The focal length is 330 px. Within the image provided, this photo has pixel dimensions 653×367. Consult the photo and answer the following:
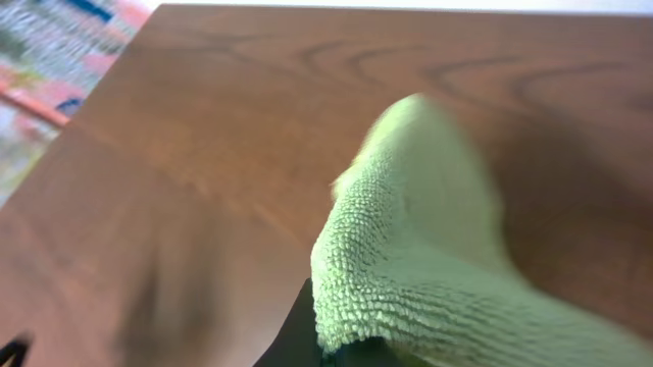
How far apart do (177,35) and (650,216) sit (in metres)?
0.78

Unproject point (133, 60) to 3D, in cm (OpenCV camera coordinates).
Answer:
(-41.4, -26.5, 71.5)

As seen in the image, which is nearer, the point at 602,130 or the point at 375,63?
the point at 602,130

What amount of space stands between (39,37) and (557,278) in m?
1.12

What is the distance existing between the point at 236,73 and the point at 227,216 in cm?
25.3

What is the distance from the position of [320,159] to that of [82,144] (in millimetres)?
536

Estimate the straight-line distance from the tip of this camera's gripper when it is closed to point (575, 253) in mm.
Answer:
264

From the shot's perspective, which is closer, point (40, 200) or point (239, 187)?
point (239, 187)

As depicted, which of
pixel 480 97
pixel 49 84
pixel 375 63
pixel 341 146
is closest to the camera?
pixel 480 97

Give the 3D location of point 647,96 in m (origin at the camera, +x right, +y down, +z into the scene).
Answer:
(0.284, -0.075, 0.288)

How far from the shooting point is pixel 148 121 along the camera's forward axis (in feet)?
1.93

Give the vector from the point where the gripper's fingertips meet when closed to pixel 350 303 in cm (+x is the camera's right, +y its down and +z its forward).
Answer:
(0.6, -0.7, -1.8)

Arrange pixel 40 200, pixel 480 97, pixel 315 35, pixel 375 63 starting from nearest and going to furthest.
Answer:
pixel 480 97 → pixel 375 63 → pixel 315 35 → pixel 40 200

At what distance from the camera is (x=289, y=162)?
0.42 meters

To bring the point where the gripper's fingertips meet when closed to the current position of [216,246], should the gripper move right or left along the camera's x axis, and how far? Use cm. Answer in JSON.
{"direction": "left", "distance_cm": 13.1}

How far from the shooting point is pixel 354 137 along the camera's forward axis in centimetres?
39.5

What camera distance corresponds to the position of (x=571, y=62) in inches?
12.89

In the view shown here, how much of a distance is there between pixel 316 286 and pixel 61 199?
0.69 metres

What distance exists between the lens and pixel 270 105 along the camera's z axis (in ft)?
1.56

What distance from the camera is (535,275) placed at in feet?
0.88

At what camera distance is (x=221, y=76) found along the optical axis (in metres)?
0.56

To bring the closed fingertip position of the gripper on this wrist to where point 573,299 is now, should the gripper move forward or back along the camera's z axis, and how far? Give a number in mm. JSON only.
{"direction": "forward", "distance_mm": 156}

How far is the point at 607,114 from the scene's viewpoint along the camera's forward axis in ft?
0.97

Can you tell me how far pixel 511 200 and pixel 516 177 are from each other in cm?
2.3

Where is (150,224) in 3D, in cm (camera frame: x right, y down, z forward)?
(-24.7, 6.1, 47.1)

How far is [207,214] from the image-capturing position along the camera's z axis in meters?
0.44

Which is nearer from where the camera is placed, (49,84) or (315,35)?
(315,35)
